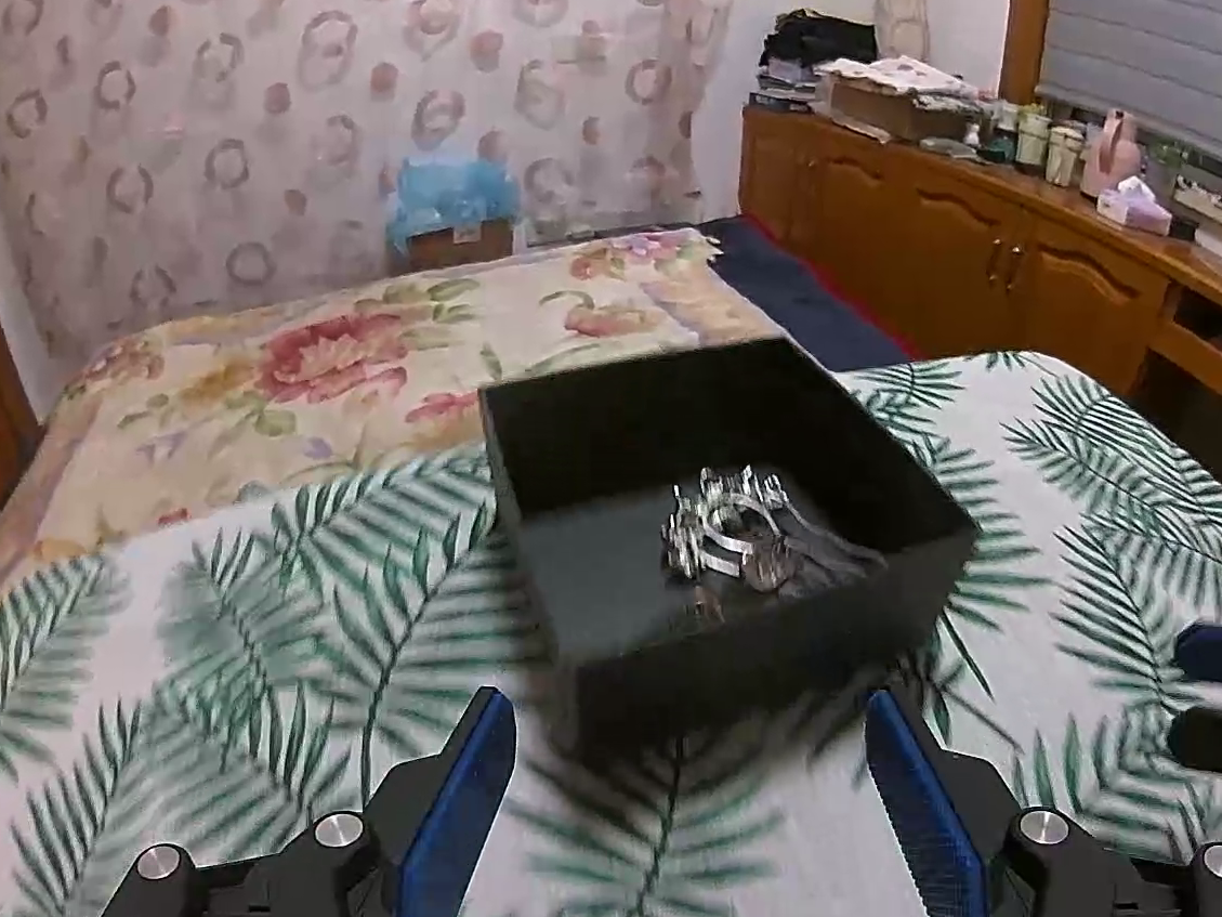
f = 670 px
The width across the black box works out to 0.15 meters.
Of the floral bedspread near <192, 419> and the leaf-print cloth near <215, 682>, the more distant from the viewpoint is the floral bedspread.
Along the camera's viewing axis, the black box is 0.26 meters out.
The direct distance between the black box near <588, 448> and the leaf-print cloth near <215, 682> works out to 0.17 meters.
